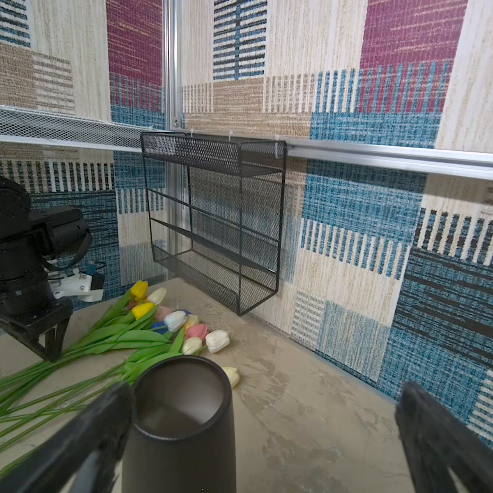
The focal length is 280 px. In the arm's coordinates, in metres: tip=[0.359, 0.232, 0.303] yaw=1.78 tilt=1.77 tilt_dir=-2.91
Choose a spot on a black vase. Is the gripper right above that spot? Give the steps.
Black vase: at (180, 454)
Spot straight below the gripper: below the picture
Offset right in the picture ≈ -0.041 m
Offset up in the picture ≈ 0.050 m
Picture right, in the arm's axes = (cos(yaw), sin(yaw)) = (cos(1.78), sin(1.78)) = (-0.208, 0.978)
Picture up, in the arm's axes = (-sin(yaw), cos(yaw)) = (-0.978, -0.208)
Move = offset right * picture right + offset up * picture up = -0.041 * (-0.208, 0.978) + 0.050 * (-0.978, -0.208) = (-0.040, -0.050) m
Goal = tip + move = (0.359, 0.232) + (-0.040, -0.050) = (0.319, 0.182) m
Length of the move = sqrt((-0.040)^2 + (-0.050)^2) = 0.064 m
Lined up (within 0.02 m)? 0.064 >= 0.02, so no
